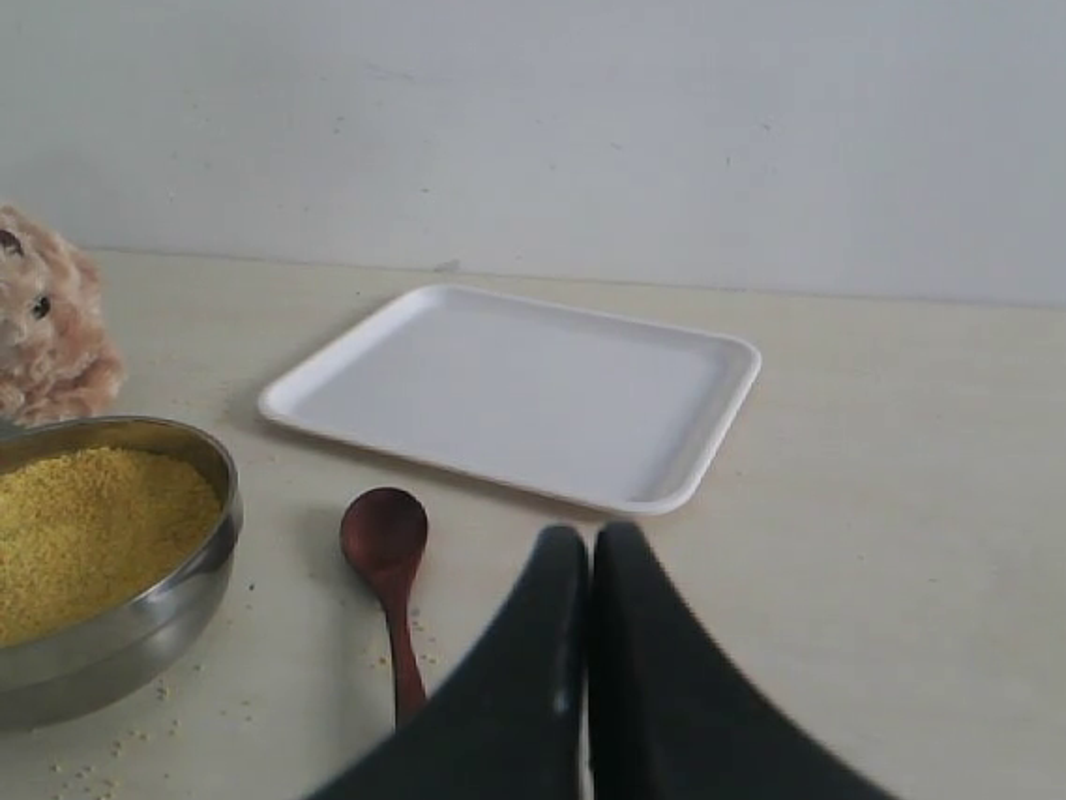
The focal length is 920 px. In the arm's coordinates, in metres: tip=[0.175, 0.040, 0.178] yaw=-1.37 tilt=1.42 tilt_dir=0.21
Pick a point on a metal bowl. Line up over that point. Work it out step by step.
Metal bowl: at (141, 626)
Spot straight below the gripper: below the image
Error right in the image ~ -0.157 m
Error up in the image ~ 0.145 m
Image right, in the arm's axes = (cos(yaw), sin(yaw)) = (cos(-1.37), sin(-1.37)) = (0.199, -0.980)
Image up, in the arm's axes = (-sin(yaw), cos(yaw)) = (0.980, 0.199)
Move = error right * image right + error up * image up = -0.157 * (0.199, -0.980) + 0.145 * (0.980, 0.199) = (0.111, 0.183) m
Goal = tip + move = (0.175, 0.040) + (0.111, 0.183) = (0.286, 0.223) m
Distance to move = sqrt(0.111**2 + 0.183**2) = 0.214 m
Lined up to begin with (within 0.02 m)? 0.214 >= 0.02, so no
